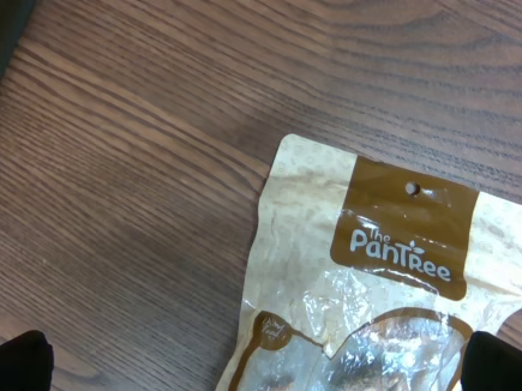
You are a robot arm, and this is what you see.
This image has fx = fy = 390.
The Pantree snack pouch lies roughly 12.7 cm from the fingertips.
